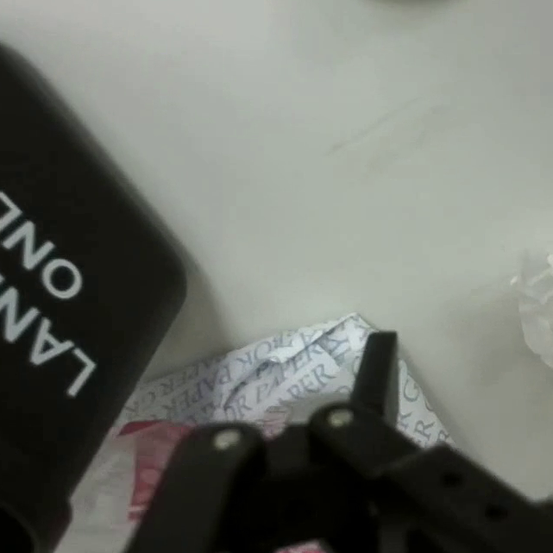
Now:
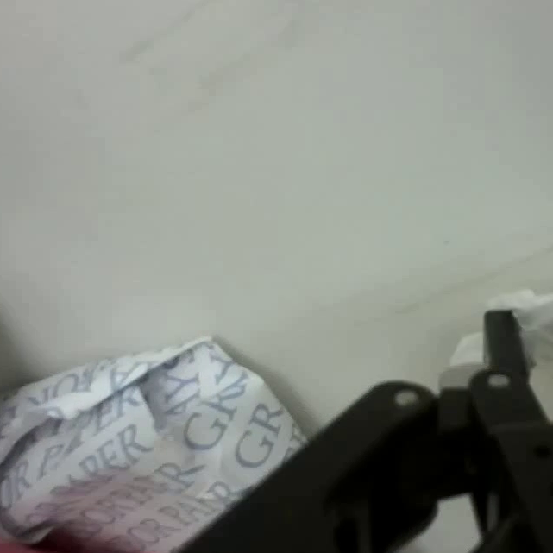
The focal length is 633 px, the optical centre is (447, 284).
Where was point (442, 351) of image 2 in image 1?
[500, 316]
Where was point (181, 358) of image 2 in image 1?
[337, 327]
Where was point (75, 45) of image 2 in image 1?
[299, 146]
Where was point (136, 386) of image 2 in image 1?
[316, 343]
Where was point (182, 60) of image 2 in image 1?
[358, 153]
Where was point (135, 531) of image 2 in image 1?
hidden
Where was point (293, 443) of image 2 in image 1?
[409, 377]
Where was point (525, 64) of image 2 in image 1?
[549, 148]
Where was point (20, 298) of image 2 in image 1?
[235, 294]
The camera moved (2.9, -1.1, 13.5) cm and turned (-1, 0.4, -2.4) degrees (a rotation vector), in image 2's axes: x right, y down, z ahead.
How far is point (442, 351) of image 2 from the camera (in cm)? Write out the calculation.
Same point in image 1: (500, 316)
Lens distortion: small
Corrected for the turn = (500, 316) rotated by (1, -0.4, 2.4) degrees = (494, 307)
Shift in x = 494 − 442 = 52 px
Pixels from centre = 494 − 447 = 47 px
Depth = (focal length × move right − pixels from centre × move ahead) / shift = (633 × 2.9 − 47 × 13.5) / 52 = (1835.7 − 634.5) / 52 = 1201.2 / 52 = 23.1 cm
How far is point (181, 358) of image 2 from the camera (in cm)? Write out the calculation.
Same point in image 1: (337, 327)
Lens distortion: small
Corrected for the turn = (337, 327) rotated by (1, -0.4, 2.4) degrees = (331, 311)
Shift in x = 331 − 181 = 150 px
Pixels from centre = 331 − 447 = -116 px
Depth = (focal length × move right − pixels from centre × move ahead) / shift = (633 × 2.9 − (-116) × 13.5) / 150 = (1835.7 − (-1566)) / 150 = 3401.7 / 150 = 22.7 cm
